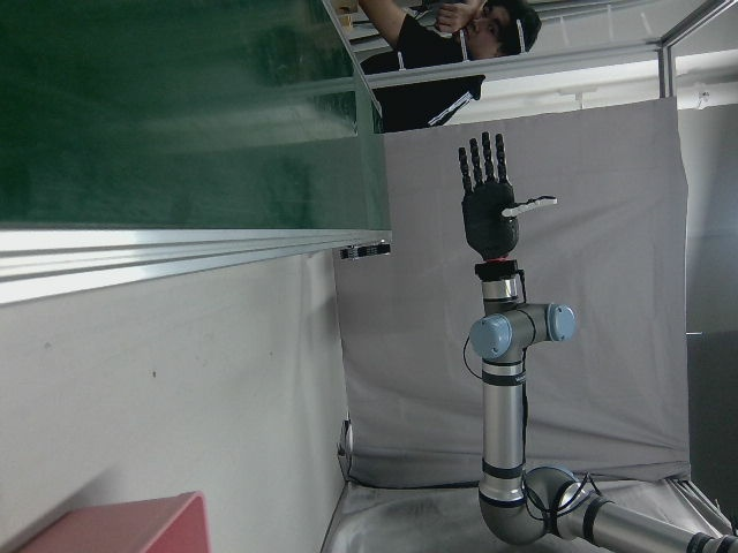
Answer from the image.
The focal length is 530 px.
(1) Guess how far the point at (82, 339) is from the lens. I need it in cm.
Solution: It's roughly 45.0 centimeters from the lens.
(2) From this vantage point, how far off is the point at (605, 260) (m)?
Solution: Its depth is about 1.405 meters.
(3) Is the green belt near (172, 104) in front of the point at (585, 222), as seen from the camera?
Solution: Yes
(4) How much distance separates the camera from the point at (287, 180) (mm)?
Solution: About 385 millimeters.
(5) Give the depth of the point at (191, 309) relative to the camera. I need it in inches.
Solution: The point at (191, 309) sits about 25.6 inches away.
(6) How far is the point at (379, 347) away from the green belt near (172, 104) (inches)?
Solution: Approximately 52.5 inches.
